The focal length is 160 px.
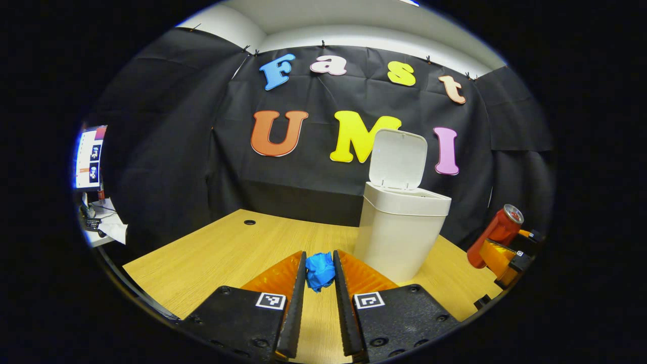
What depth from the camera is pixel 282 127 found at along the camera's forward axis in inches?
29.51

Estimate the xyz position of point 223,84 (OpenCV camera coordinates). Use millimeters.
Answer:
(-576, -668, 621)

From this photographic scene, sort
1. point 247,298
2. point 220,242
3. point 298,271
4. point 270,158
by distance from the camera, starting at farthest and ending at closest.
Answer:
point 270,158 > point 220,242 > point 298,271 > point 247,298

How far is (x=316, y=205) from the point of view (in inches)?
30.51

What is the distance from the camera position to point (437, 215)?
0.26 meters

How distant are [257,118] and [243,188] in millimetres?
422

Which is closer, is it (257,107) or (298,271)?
(298,271)

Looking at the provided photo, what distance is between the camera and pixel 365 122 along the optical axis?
722 millimetres

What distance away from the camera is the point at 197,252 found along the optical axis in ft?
1.04

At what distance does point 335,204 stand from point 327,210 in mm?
51

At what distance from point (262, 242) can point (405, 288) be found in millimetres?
510

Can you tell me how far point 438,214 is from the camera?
0.859ft

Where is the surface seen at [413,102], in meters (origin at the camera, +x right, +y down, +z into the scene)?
(0.503, -0.519, 0.672)

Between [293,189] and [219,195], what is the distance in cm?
42.8

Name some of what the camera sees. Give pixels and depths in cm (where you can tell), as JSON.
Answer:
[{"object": "red pop can", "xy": [494, 233]}, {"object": "white plastic desktop bin", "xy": [397, 237], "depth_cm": 28.3}, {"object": "light wood-grain tabletop", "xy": [237, 253], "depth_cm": 38.7}]

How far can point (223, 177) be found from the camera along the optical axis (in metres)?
0.75

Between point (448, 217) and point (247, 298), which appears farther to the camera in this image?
point (448, 217)

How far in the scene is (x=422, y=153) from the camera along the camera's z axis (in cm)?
42.4
